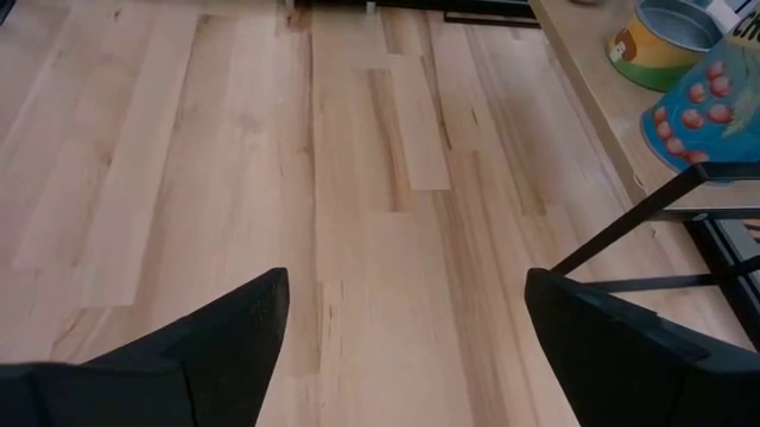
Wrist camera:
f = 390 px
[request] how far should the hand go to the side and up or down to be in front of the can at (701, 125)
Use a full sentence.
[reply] Depth aside, aligning with the can at (701, 125) needs a move of 6.7 inches right and 1.2 inches up.
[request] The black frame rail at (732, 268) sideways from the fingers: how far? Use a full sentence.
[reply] For the fingers to line up with the black frame rail at (732, 268), the hand should shift 12.8 inches right.
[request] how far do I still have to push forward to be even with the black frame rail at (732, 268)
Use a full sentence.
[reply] The forward distance from the fingertips along the tool axis to the black frame rail at (732, 268) is 8.8 inches.
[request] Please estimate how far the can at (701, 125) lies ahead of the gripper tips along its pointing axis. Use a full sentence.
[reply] The along-axis distance from the fingertips to the can at (701, 125) works out to 4.8 inches.
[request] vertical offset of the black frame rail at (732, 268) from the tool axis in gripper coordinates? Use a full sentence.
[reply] The TCP, moving up or down in the gripper's own frame to center on the black frame rail at (732, 268), needs to go 4.6 inches down.
